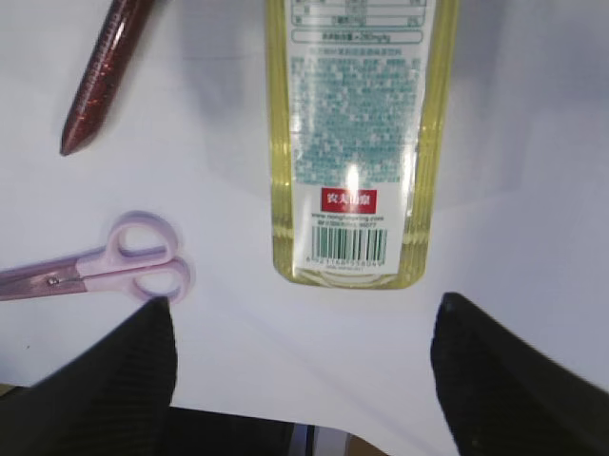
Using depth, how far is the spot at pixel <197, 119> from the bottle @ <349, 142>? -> 0.094 meters
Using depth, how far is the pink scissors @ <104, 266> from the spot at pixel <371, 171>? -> 0.166 meters
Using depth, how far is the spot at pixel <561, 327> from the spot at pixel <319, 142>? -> 0.175 meters
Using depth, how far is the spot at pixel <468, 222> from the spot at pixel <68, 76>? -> 0.194 meters
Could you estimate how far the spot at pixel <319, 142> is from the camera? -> 0.146 meters
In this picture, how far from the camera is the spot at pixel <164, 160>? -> 0.222 meters
